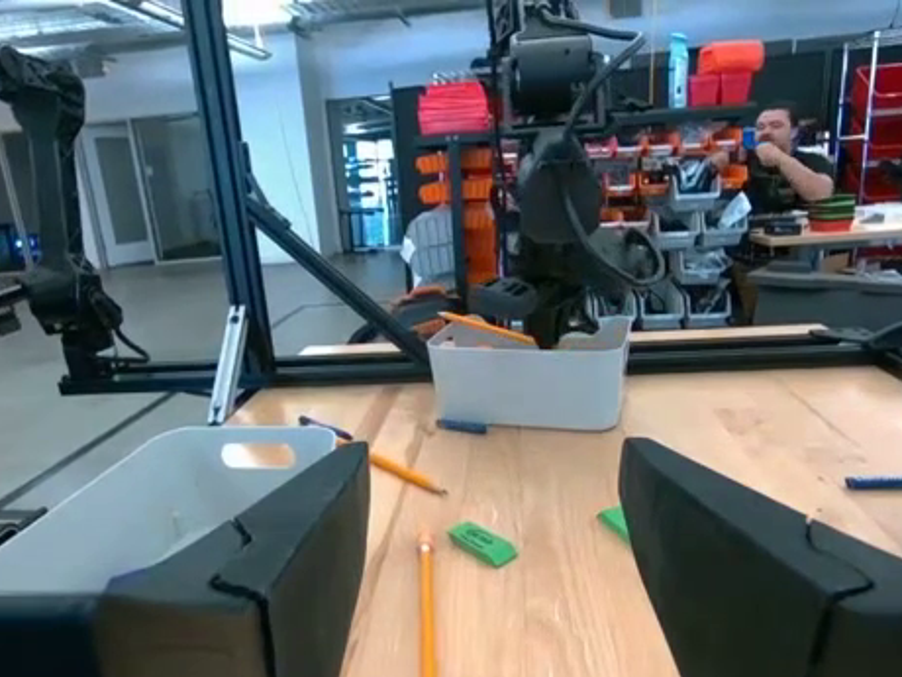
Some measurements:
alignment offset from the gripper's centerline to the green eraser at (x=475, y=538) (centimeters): 2 to the right, then 21 down
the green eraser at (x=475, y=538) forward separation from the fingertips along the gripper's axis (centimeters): 26
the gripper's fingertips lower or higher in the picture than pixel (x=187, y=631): higher
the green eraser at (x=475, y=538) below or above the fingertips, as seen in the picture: below
